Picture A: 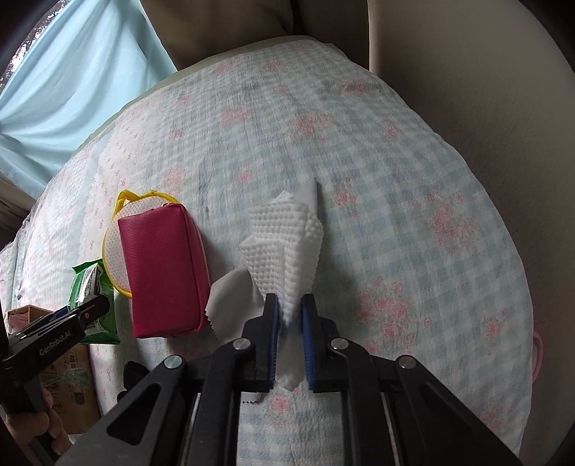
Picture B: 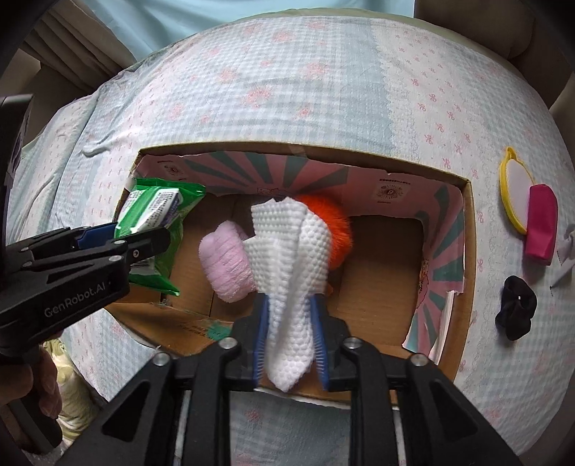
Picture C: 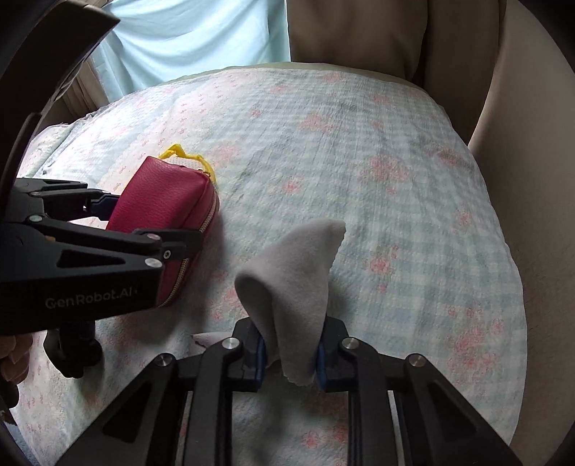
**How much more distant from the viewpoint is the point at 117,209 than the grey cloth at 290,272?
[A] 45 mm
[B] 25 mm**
B

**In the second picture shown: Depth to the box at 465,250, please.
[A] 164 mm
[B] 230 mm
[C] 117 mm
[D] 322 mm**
C

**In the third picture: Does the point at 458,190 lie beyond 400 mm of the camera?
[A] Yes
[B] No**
B

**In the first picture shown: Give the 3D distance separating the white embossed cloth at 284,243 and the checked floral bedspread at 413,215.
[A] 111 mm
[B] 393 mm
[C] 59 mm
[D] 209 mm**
A

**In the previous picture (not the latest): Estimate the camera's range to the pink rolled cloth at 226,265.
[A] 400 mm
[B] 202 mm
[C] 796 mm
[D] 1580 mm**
B

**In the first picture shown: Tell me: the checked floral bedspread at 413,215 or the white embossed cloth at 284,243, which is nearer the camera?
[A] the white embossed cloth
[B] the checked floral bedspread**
A

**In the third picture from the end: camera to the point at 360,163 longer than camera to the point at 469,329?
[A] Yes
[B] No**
A

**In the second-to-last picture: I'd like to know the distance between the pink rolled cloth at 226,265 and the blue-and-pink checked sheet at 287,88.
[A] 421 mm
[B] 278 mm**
B

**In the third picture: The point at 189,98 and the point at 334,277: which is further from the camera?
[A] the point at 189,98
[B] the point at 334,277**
A

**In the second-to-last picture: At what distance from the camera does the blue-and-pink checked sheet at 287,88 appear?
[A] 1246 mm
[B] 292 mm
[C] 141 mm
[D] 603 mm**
B

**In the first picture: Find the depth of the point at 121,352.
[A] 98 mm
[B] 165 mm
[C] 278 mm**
B

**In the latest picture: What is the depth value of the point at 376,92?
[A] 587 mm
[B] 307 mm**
B

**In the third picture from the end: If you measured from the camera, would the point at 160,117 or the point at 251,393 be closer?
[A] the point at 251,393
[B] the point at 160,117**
A

